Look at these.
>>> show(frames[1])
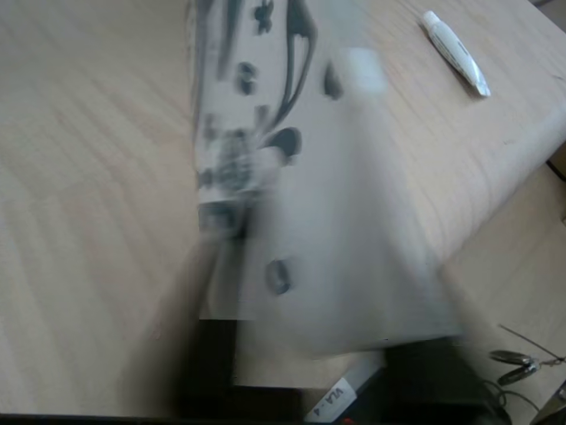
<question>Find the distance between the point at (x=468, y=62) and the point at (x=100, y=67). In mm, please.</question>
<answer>About 224 millimetres</answer>
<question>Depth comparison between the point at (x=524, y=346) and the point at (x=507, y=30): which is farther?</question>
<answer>The point at (x=524, y=346)</answer>
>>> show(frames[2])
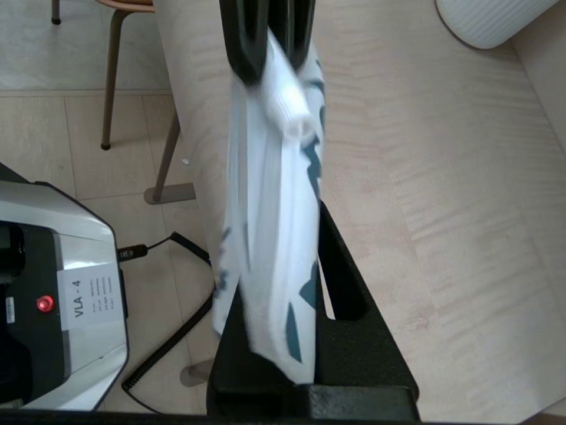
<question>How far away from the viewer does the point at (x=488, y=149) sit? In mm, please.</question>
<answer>About 357 millimetres</answer>
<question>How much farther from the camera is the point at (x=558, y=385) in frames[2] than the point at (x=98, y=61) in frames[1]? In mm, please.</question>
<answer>121 millimetres</answer>
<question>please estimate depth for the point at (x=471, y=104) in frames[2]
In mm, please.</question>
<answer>About 368 millimetres</answer>
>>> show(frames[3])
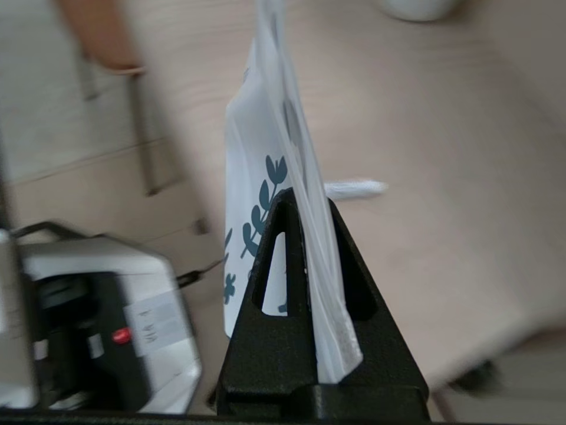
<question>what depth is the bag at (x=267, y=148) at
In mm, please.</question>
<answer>About 152 millimetres</answer>
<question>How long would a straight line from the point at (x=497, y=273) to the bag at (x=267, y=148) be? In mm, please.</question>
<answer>About 260 millimetres</answer>
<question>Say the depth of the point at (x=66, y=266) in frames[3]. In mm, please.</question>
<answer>About 750 millimetres</answer>
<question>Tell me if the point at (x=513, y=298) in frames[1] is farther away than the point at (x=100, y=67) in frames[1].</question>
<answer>Yes</answer>
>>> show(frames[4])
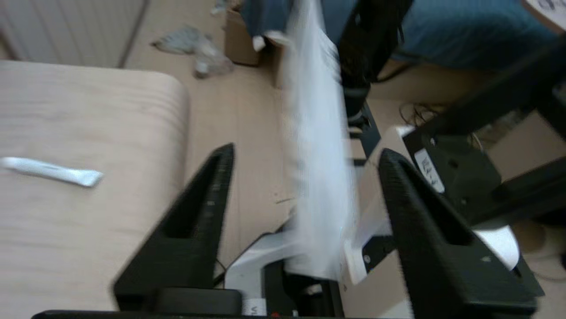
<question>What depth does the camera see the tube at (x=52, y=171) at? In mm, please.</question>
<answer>About 242 millimetres</answer>
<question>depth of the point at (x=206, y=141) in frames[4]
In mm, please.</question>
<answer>About 1258 millimetres</answer>
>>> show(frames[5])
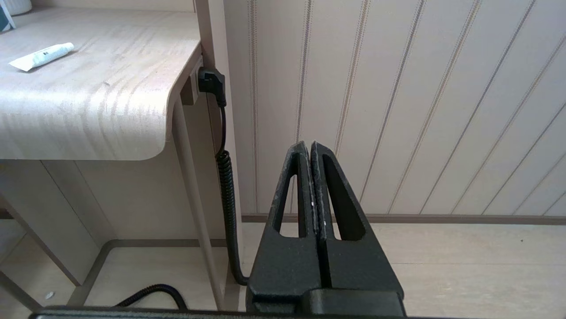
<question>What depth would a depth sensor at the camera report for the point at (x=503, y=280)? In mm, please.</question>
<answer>About 979 millimetres</answer>
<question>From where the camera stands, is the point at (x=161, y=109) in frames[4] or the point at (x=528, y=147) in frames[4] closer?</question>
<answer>The point at (x=161, y=109) in frames[4]</answer>
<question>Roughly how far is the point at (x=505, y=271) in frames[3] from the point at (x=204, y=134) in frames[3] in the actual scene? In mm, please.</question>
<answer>About 280 millimetres</answer>
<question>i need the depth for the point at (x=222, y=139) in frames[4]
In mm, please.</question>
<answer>About 1272 millimetres</answer>
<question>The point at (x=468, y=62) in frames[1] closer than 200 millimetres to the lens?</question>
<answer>No</answer>
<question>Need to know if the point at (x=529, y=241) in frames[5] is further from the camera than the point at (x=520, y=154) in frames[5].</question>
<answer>Yes</answer>
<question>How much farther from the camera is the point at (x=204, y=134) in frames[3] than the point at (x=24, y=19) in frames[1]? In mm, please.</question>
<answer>157 millimetres</answer>
